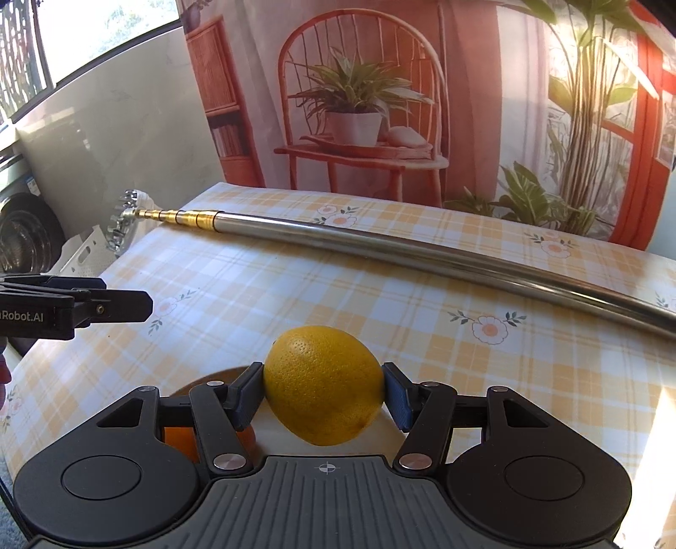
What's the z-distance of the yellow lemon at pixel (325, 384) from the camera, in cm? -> around 11.3 cm
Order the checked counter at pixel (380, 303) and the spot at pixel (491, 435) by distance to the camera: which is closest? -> the spot at pixel (491, 435)
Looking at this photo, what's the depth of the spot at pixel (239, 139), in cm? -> around 84.0 cm
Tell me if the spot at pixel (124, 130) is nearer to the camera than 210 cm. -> yes
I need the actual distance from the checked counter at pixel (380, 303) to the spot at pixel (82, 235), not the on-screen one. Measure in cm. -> around 133.2 cm
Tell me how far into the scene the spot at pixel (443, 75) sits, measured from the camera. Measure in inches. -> around 18.5 in
